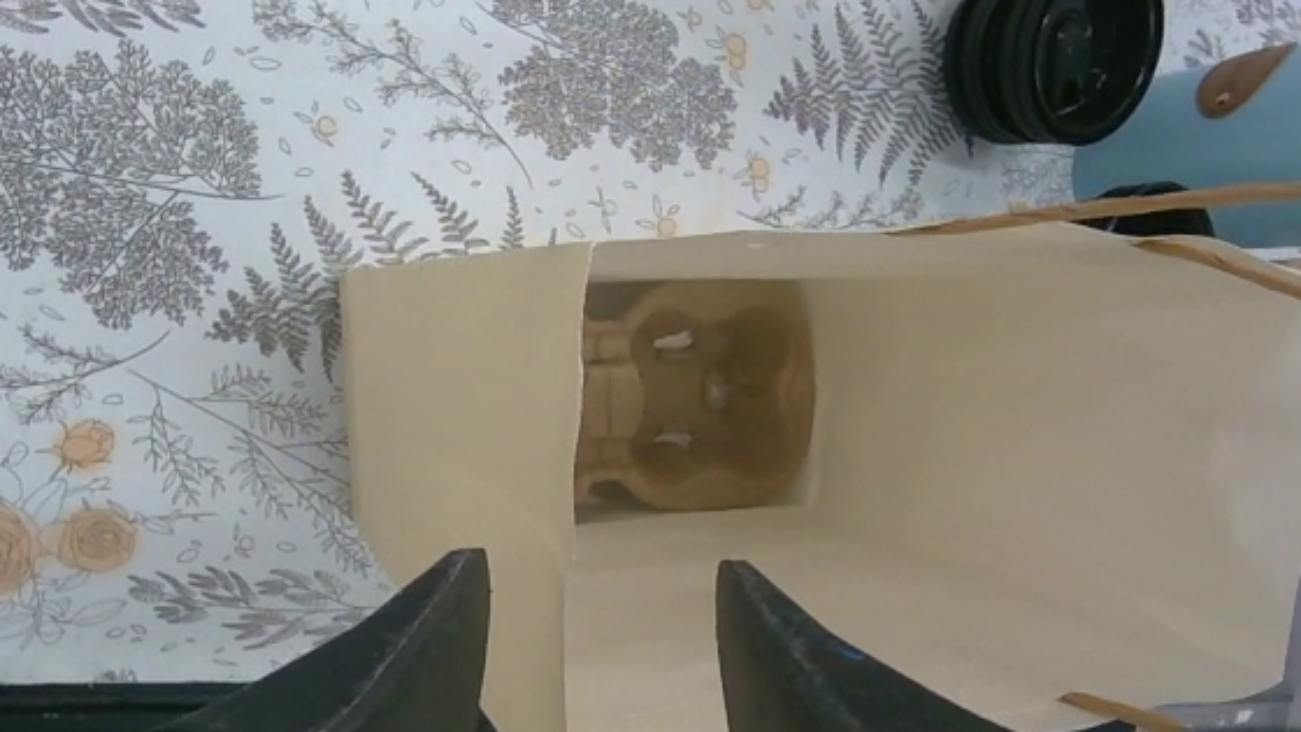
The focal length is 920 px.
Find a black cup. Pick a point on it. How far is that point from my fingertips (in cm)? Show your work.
Where the fingertips would meet: pixel (598, 576), depth ≈ 14.9 cm
Black cup: pixel (1055, 38), depth ≈ 44.6 cm
Forward = object depth − fingertip depth = 44.6 − 14.9 = 29.7 cm
Right of the fingertips ≈ 22.4 cm
Down from the fingertips ≈ -23.0 cm
Distance = √(forward² + right² + down²) = √(29.7² + 22.4² + (-23.0)²) = 43.7 cm
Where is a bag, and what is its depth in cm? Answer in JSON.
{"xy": [1046, 503], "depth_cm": 30.6}
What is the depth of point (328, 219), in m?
0.384
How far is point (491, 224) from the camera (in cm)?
41.2
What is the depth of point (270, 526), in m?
0.395
